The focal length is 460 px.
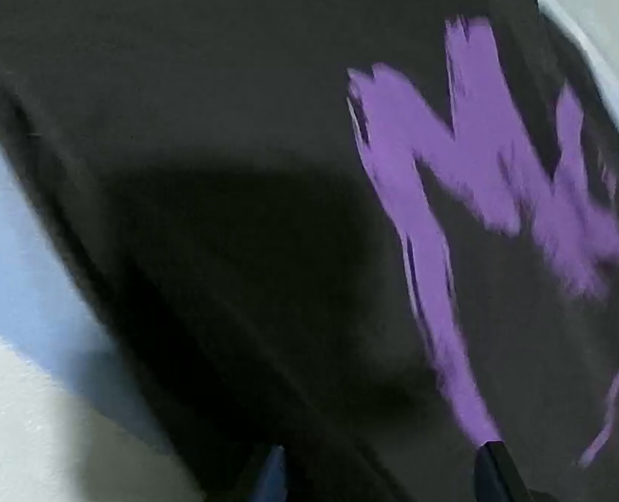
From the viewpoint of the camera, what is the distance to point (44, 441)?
0.125 metres

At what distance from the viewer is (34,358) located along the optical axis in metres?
0.133

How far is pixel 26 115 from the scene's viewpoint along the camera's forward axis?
0.150 meters

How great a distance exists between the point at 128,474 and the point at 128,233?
0.269 ft

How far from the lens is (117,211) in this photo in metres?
0.155

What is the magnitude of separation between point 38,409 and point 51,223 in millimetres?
64

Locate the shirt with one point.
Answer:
(252,182)

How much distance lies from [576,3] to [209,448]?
22.37 inches

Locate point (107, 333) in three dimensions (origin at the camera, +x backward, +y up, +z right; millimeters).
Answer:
(-147, -26, -71)

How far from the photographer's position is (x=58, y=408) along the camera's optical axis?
0.431 feet

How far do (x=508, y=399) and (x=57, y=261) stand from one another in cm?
21.7

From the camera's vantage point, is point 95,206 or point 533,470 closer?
point 95,206

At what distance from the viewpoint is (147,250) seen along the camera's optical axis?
0.156 m

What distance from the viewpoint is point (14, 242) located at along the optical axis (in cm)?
14.2

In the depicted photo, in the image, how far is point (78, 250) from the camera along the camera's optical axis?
0.496 feet

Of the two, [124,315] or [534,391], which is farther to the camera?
[534,391]

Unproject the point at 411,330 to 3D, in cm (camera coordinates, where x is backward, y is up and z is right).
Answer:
(-19.3, -3.4, 4.3)
